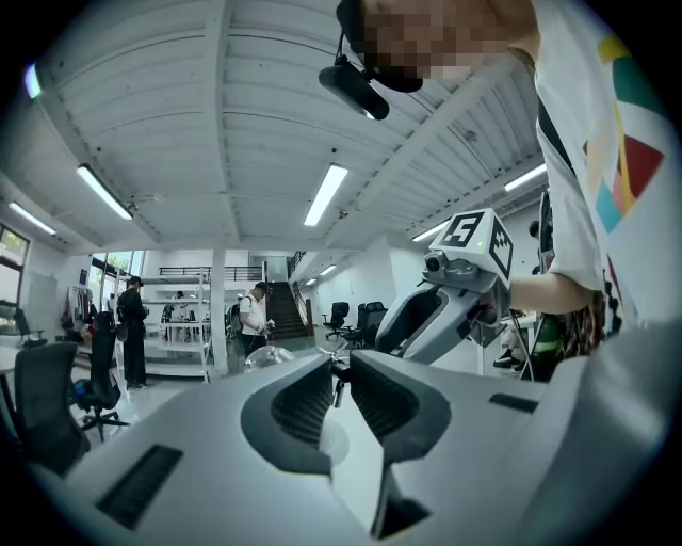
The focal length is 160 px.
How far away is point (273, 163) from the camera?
1983mm

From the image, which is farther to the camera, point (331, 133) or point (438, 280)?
point (331, 133)

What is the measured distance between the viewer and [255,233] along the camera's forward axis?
3.63 m

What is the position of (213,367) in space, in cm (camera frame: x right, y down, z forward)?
(-277.6, 205.9, 262.7)

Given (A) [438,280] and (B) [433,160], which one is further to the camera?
(B) [433,160]

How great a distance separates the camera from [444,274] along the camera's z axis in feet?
0.57

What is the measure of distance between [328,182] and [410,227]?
3192mm

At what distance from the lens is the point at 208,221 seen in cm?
272.1

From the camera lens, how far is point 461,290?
149mm

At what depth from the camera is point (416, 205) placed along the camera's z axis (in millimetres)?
3487

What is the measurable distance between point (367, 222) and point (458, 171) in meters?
2.29

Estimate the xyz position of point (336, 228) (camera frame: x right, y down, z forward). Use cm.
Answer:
(-14.4, -108.4, 389.5)

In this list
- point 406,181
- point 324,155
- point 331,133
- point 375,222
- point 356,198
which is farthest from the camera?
point 375,222

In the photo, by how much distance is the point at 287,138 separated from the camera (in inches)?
64.77

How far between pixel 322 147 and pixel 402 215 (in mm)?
2708

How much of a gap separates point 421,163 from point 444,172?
63.5 centimetres

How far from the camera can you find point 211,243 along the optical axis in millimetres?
3160

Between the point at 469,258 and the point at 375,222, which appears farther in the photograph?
the point at 375,222

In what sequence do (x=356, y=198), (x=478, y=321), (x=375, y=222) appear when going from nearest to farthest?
(x=478, y=321) → (x=356, y=198) → (x=375, y=222)

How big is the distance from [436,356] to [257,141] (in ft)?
8.39

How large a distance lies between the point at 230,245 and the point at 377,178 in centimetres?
355.9

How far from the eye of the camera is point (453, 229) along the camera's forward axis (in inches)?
7.27

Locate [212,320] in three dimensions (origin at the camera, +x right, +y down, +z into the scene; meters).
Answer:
(-2.807, 1.045, 2.861)
